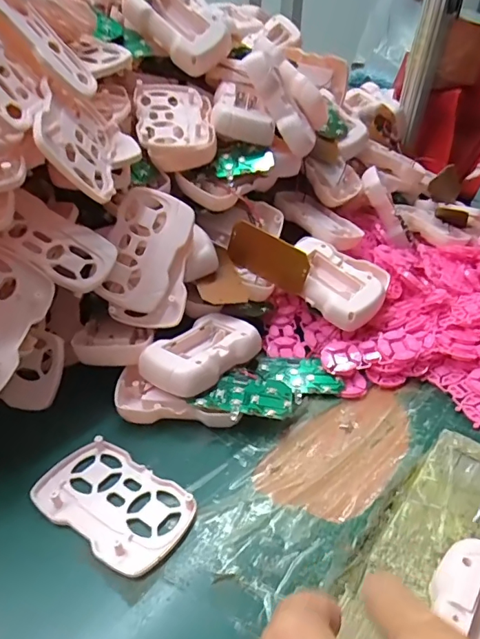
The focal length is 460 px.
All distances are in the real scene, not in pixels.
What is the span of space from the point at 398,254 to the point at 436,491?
0.257 m

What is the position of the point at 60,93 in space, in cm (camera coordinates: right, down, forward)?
(-10.8, -13.6, 30.2)

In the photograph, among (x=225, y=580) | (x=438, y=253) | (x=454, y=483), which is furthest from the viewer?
(x=438, y=253)

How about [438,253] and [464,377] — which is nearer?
[464,377]

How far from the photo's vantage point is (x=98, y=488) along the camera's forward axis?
0.868 feet

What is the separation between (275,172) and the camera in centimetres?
40.8

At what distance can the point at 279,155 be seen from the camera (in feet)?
1.309

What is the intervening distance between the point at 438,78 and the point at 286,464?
58.1 centimetres

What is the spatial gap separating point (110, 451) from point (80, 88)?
235 millimetres

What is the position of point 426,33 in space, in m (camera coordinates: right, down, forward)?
(0.225, -0.341, 0.571)

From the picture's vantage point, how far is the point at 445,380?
0.357 meters

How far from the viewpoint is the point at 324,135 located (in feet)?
1.562

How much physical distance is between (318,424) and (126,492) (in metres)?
0.136

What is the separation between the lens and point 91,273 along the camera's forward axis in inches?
12.23

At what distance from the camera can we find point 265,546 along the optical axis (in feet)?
0.784

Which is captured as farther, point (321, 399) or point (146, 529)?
point (321, 399)

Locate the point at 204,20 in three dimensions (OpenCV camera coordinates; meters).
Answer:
(-0.027, -0.241, 0.399)

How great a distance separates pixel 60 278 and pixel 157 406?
100 millimetres

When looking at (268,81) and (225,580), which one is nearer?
(225,580)

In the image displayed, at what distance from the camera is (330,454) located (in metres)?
0.297

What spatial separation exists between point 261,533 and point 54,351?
18.3 cm

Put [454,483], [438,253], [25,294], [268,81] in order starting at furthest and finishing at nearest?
1. [438,253]
2. [268,81]
3. [25,294]
4. [454,483]

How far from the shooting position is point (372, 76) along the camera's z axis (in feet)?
4.952
